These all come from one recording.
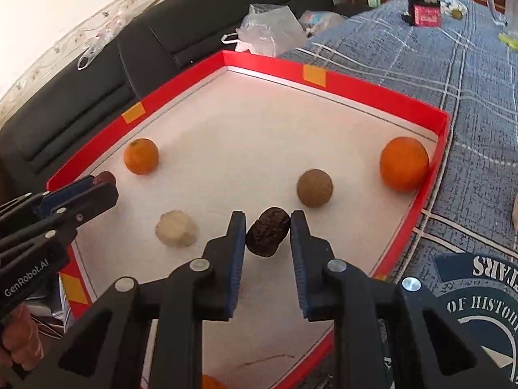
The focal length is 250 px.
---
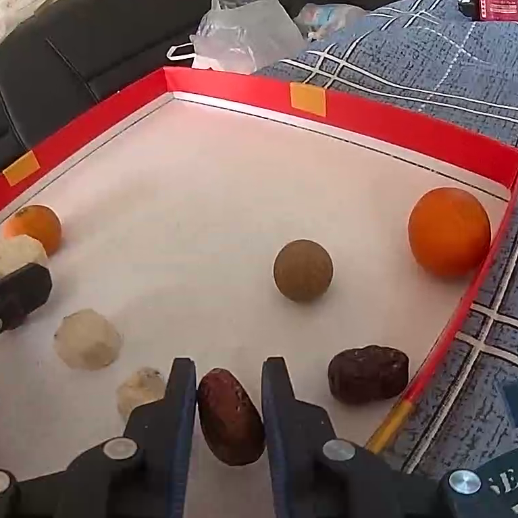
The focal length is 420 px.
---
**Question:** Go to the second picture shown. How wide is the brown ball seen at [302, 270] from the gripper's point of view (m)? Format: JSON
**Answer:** {"value_m": 0.022}

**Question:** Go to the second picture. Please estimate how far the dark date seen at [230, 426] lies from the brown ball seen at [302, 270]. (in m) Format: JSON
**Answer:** {"value_m": 0.061}

